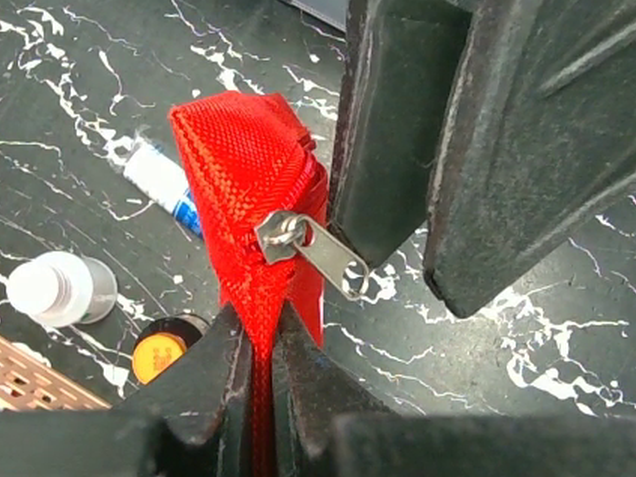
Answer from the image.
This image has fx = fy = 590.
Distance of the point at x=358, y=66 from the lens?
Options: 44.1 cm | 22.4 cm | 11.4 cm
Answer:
11.4 cm
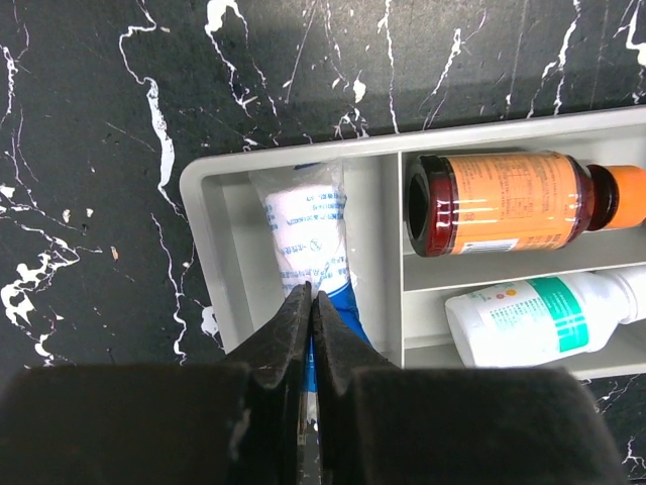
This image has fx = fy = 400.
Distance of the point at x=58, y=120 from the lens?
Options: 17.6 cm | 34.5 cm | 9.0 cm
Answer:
17.6 cm
